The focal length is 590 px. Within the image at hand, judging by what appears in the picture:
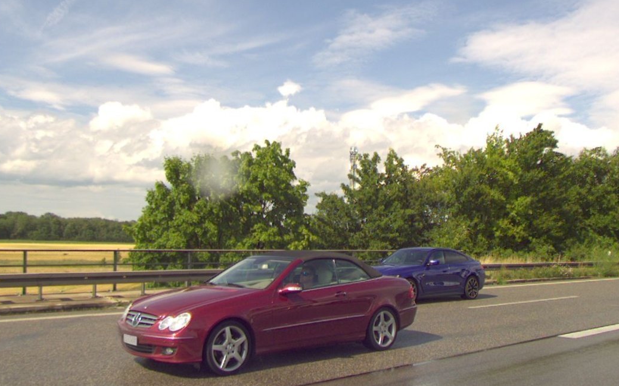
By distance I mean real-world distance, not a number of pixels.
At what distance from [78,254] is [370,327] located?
9.55 metres

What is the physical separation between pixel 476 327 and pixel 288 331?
485 centimetres

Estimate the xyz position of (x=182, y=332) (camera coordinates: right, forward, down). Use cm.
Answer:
(-141, 638, 148)

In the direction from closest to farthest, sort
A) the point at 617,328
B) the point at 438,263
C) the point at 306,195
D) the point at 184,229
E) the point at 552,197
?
1. the point at 617,328
2. the point at 438,263
3. the point at 184,229
4. the point at 306,195
5. the point at 552,197

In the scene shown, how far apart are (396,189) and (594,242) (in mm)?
15769

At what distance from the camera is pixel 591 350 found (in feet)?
27.7

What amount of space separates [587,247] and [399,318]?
32988 millimetres

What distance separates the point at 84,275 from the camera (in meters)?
13.9

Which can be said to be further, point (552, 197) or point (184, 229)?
point (552, 197)

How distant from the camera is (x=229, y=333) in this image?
6.63 metres

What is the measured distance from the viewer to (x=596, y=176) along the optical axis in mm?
47466

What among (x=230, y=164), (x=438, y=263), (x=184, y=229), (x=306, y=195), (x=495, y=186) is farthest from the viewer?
(x=495, y=186)

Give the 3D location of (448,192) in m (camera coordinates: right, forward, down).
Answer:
(7.77, 33.56, 0.02)

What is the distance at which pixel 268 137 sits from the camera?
95.2 ft

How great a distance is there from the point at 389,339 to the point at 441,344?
84cm

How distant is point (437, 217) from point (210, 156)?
13.7 meters

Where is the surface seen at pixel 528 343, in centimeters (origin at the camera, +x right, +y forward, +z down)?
(336, 910, 223)

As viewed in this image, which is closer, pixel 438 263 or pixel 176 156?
pixel 438 263

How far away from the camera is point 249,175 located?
26195 millimetres

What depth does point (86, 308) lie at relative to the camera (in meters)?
13.2

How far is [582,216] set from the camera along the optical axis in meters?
43.8

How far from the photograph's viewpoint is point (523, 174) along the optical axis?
37023mm

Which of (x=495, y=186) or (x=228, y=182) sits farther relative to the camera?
(x=495, y=186)
